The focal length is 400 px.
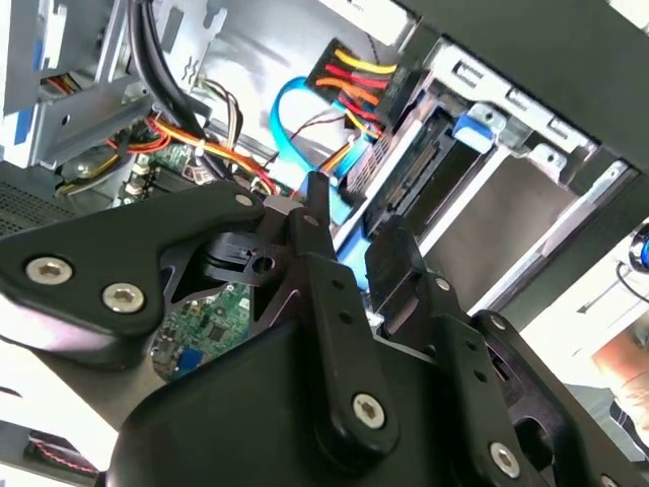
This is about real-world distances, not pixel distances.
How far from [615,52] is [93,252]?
17.6cm

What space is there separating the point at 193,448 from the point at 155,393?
12 mm

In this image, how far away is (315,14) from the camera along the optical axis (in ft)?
0.948

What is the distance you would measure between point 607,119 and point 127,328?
17.8 cm

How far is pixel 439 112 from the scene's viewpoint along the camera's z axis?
18.3 cm

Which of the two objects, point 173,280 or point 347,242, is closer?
point 173,280

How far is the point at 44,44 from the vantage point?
0.494 feet

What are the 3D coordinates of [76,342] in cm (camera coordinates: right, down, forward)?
(-3.9, 1.6, 6.2)

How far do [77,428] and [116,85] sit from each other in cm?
22.6

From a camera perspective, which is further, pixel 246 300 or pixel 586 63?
pixel 246 300

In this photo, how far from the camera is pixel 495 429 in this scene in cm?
7.4

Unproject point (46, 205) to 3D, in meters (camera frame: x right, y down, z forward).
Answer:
(-0.223, -0.029, 0.319)

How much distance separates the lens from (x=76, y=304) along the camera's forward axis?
62mm

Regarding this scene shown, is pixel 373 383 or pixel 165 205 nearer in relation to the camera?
pixel 373 383

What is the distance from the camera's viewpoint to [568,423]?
90 millimetres

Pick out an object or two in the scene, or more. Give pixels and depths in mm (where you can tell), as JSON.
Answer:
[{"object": "disk", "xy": [422, 178], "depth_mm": 191}, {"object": "light blue data cable", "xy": [276, 124]}]

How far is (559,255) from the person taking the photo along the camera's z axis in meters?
0.185

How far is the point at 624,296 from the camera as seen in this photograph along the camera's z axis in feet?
1.330
